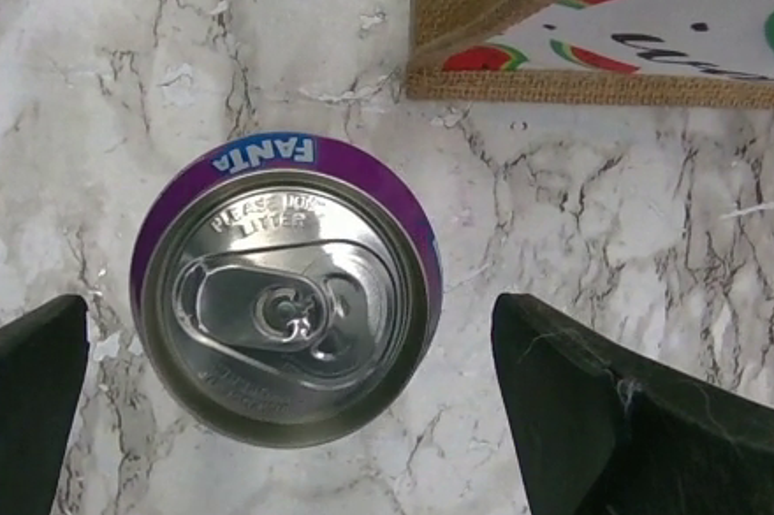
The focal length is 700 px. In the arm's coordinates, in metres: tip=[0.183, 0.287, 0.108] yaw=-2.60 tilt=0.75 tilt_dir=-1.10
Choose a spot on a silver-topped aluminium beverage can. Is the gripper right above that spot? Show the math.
Silver-topped aluminium beverage can: at (289, 283)
Where the gripper would land: (290, 305)
Offset right in the picture ≈ -0.001 m
Offset up in the picture ≈ 0.010 m
Picture right, in the arm's axes = (cos(yaw), sin(yaw)) = (cos(-2.60), sin(-2.60)) = (-0.857, -0.516)
Picture up, in the arm's axes = (-sin(yaw), cos(yaw)) = (0.516, -0.857)
Move = offset right × picture right + offset up × picture up = -0.001 × (-0.857, -0.516) + 0.010 × (0.516, -0.857) = (0.006, -0.008) m
Target = tip + move = (0.183, 0.287) + (0.006, -0.008) = (0.189, 0.279) m
Length of the move = √(0.006² + (-0.008)²) = 0.010 m
Lined up (within 0.02 m)? 0.010 < 0.02, so yes
